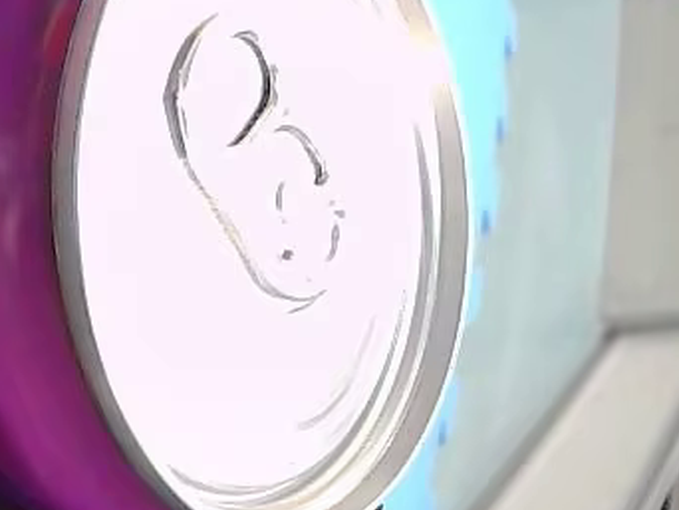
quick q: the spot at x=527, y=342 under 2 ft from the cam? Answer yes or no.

no

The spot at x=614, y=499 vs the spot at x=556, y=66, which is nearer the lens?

the spot at x=614, y=499

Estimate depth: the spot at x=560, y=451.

Somewhere near 4.9 ft.

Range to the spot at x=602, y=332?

It's 5.8 ft away.

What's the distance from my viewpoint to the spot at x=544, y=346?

I'd estimate 5.3 ft.

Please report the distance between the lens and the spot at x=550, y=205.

Roughly 5.4 ft from the viewpoint.

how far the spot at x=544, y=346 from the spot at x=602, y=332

0.6 ft or so.

